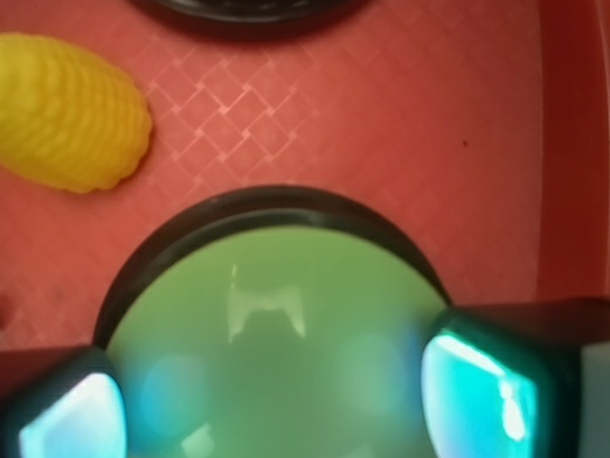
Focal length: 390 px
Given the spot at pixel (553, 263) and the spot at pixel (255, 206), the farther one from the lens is the spot at pixel (553, 263).
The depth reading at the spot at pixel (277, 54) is 9 cm.
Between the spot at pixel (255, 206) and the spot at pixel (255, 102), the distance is 3 cm.
